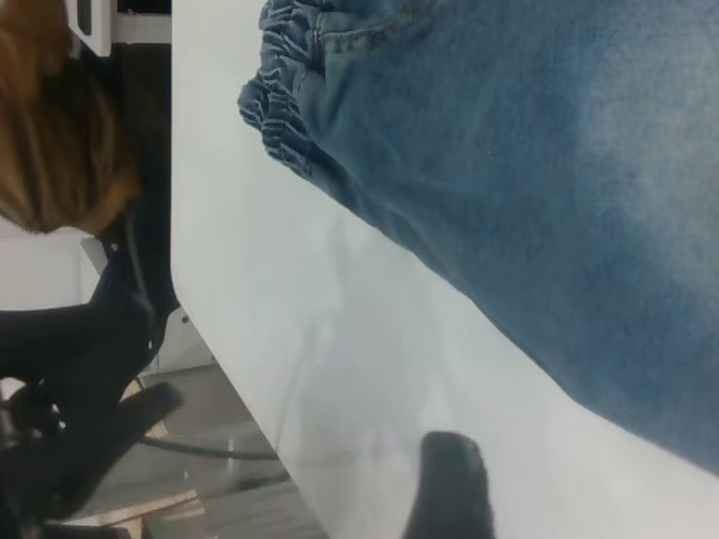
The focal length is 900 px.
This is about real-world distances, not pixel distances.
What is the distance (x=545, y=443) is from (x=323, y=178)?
6.74 inches

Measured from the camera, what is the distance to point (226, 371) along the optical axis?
2.452 ft

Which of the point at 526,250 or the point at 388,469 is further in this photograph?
the point at 388,469

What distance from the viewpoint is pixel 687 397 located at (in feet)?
0.882

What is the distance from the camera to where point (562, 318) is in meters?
0.311

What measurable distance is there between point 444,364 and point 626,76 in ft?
0.593

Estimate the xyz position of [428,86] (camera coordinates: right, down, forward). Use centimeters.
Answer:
(2.8, -7.5, 37.0)

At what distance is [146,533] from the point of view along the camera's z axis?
1.470m

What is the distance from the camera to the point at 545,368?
0.327 metres

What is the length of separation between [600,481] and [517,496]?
5.7 cm

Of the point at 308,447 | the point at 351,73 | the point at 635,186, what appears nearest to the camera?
the point at 635,186

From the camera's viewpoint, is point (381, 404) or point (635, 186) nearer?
point (635, 186)

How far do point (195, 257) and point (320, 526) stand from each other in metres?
0.291

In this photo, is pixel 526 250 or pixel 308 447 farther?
pixel 308 447

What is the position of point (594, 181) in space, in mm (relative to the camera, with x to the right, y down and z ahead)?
(75, -28, 291)

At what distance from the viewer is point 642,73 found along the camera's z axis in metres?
0.270

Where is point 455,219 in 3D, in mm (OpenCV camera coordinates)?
(38, -20, 353)

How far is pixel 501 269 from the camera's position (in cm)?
33.4

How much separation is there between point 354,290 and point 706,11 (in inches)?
11.05

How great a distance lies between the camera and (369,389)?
0.498m

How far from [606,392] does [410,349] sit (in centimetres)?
15.9

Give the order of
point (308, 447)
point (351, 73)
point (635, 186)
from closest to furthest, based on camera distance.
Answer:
point (635, 186) < point (351, 73) < point (308, 447)

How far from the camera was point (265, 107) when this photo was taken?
0.482 meters
